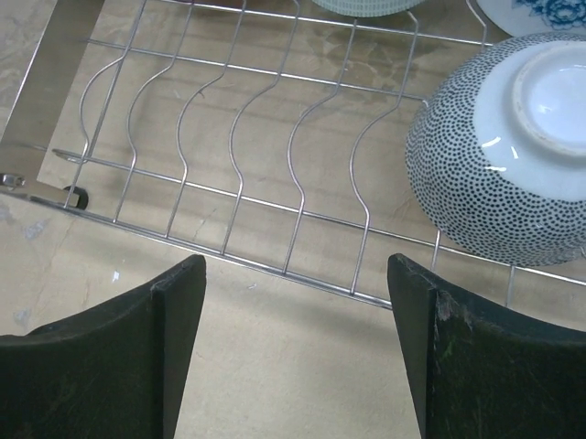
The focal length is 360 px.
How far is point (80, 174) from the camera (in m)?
0.293
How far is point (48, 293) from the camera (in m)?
0.278
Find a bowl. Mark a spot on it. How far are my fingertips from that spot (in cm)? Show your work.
Where the fingertips would meet: at (296, 262), depth ~ 15.0 cm
Bowl: at (497, 139), depth ~ 14.4 cm
Ahead = object depth - fingertip depth = 14.4 - 15.0 = -0.6 cm
Right of the fingertips ~ 8.1 cm
Down from the fingertips ~ -5.0 cm
Straight-line distance = sqrt(ahead**2 + right**2 + down**2) = sqrt((-0.6)**2 + 8.1**2 + (-5.0)**2) = 9.5 cm
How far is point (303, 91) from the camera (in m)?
0.272
